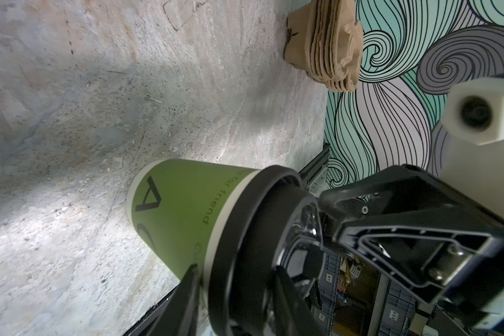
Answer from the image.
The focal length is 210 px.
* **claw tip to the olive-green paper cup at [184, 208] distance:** 39 mm.
